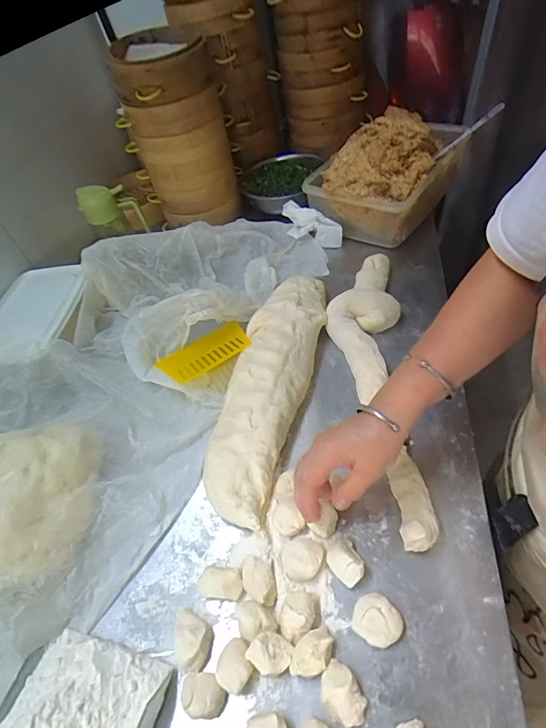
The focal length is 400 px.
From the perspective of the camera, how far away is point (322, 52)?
0.792 metres

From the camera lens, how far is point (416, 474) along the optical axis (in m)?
0.442

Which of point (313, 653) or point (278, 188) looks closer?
point (313, 653)

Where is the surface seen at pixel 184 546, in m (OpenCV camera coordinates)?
(-0.103, 0.210, 0.457)

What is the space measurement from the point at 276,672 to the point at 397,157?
29.92 inches

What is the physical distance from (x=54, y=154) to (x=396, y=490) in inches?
35.78

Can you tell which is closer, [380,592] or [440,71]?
[380,592]

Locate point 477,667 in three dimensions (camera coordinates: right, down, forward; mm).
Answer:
(180, 267, 348)

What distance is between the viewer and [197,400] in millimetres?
568

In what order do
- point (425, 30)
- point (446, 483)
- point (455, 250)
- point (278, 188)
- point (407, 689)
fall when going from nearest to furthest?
point (407, 689) → point (446, 483) → point (278, 188) → point (455, 250) → point (425, 30)

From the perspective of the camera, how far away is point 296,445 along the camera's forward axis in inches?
20.12

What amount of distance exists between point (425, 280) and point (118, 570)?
2.004 feet

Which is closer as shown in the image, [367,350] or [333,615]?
[333,615]

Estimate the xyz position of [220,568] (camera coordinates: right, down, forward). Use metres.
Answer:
(-0.055, 0.215, 0.416)

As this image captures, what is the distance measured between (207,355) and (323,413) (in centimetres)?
19.6

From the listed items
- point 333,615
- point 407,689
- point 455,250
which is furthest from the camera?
point 455,250

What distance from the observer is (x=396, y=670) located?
0.355 meters

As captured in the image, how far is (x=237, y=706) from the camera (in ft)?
1.174

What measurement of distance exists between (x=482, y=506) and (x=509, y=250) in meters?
0.271

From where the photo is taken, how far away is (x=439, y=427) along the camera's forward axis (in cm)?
50.0

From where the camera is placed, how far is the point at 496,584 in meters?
0.385

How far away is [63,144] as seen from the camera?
0.792 metres
